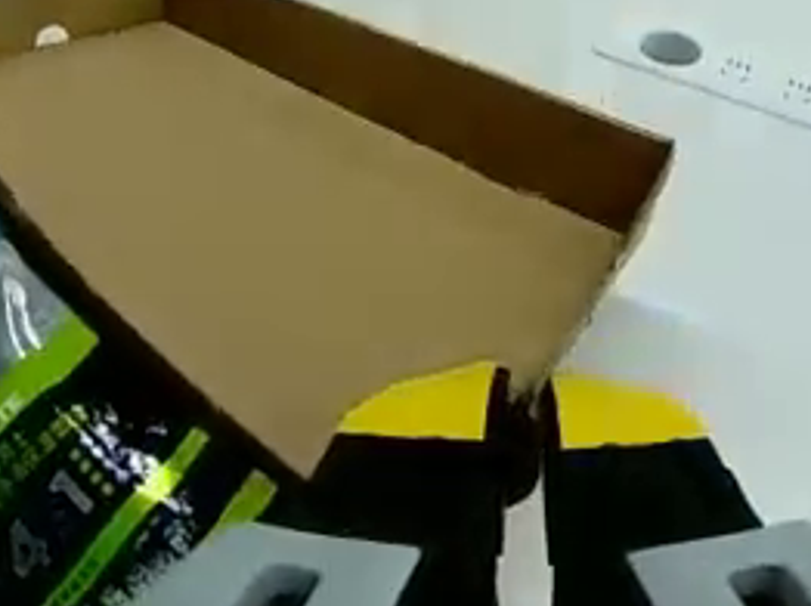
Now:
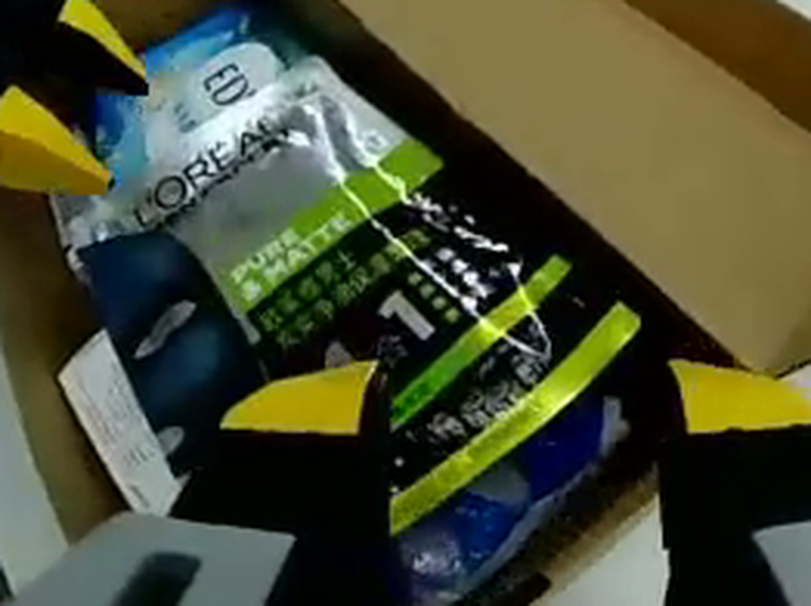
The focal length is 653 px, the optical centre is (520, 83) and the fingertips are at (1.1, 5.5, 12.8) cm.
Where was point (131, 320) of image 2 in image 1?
out of view
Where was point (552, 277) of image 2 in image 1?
[193, 447]
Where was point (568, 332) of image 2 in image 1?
[212, 501]
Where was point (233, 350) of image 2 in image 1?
out of view
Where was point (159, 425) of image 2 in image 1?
out of view
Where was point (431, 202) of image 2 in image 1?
[90, 378]
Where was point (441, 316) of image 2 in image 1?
[98, 491]
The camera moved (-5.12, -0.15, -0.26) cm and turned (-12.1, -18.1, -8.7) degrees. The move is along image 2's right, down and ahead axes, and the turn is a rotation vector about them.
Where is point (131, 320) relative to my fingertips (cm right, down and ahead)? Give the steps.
Match in image 1: out of view, so can't triangulate
Depth by eye ≈ 16.1 cm
Right of the camera ≈ -11.6 cm
Down from the camera ≈ 7.1 cm
From the fingertips = (right, down, depth) − fingertips = (-11.6, 7.1, 16.1) − (1.1, 5.5, 12.8) = (-12.7, 1.6, 3.3) cm
Between the fingers? no
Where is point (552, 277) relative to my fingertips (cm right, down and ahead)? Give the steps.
Match in image 1: (193, 447)
Lens distortion: too large to triangulate
Depth by eye ≈ 16.0 cm
Right of the camera = (x − centre x) × depth ÷ focal length = (552 − 520) × 16.0 ÷ 653 = 0.8 cm
Down from the camera = (y − centre y) × depth ÷ focal length = (277 − 83) × 16.0 ÷ 653 = 4.8 cm
From the fingertips = (right, down, depth) − fingertips = (0.8, 4.8, 16.0) − (1.1, 5.5, 12.8) = (-0.3, -0.7, 3.2) cm
Between the fingers? no
